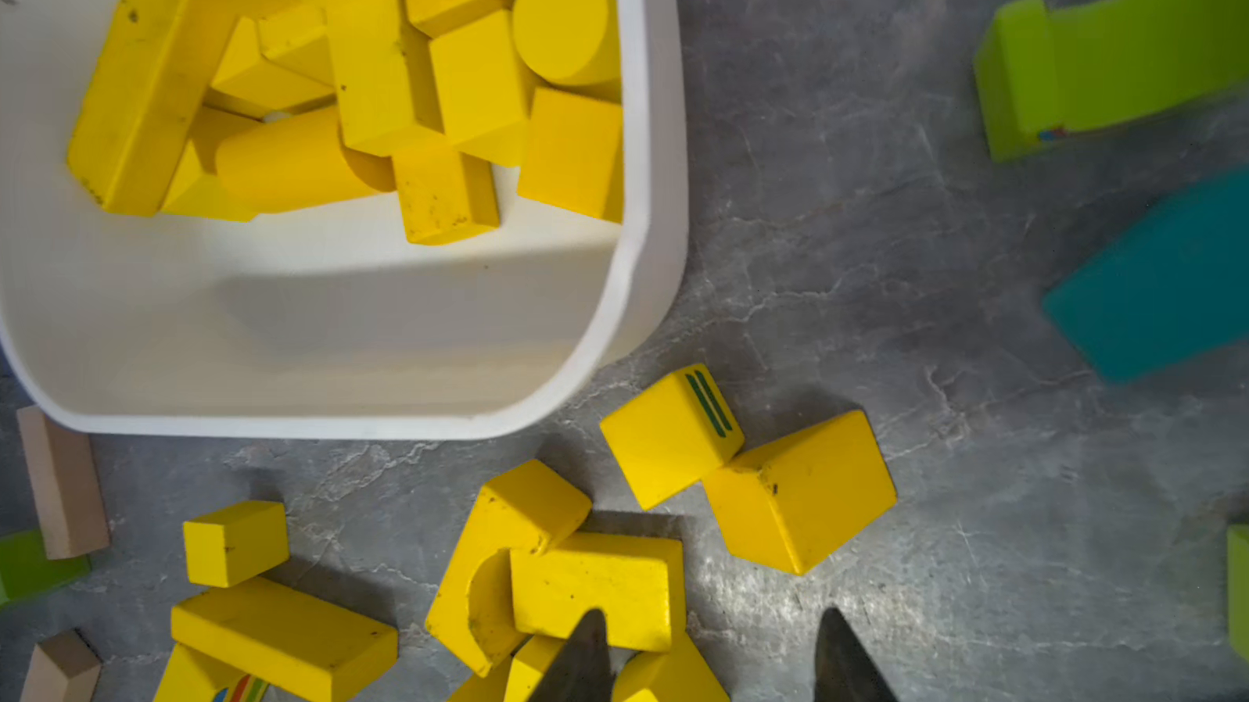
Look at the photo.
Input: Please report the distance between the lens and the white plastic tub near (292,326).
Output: The white plastic tub near (292,326) sits about 8.8 inches away.
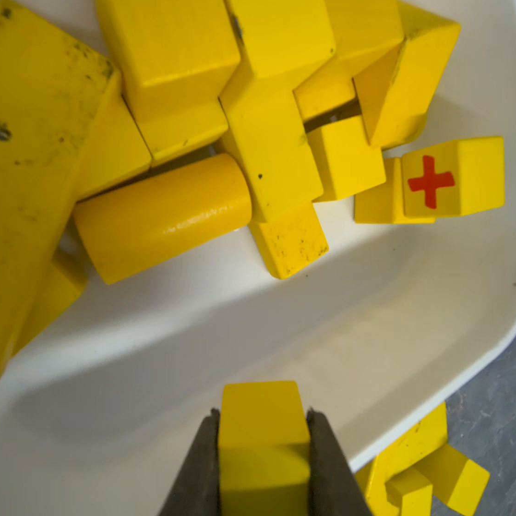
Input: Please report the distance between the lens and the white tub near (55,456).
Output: The white tub near (55,456) sits about 4.7 inches away.
